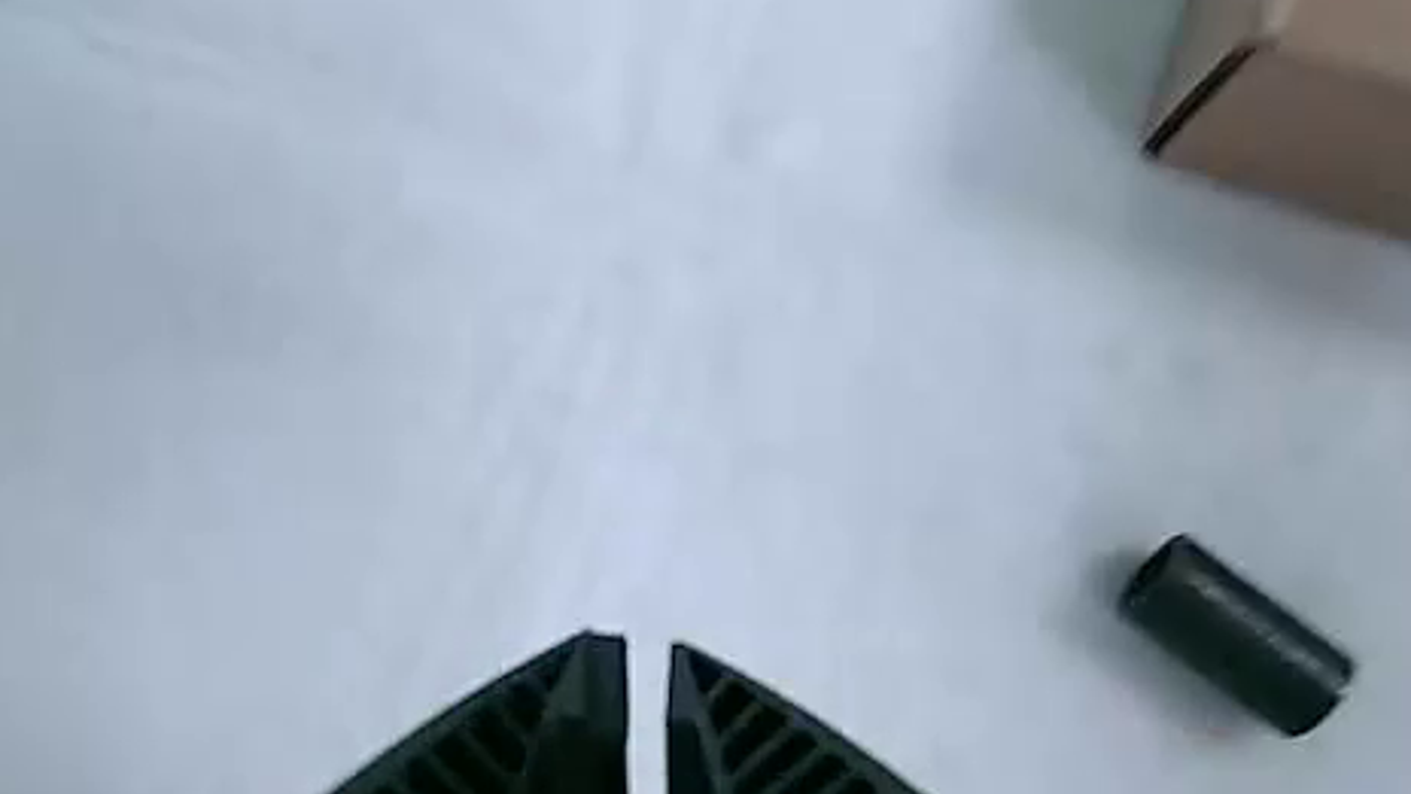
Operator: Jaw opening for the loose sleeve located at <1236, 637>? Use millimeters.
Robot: 17 mm or so.
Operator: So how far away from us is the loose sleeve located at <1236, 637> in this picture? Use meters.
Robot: The depth is 0.222 m.
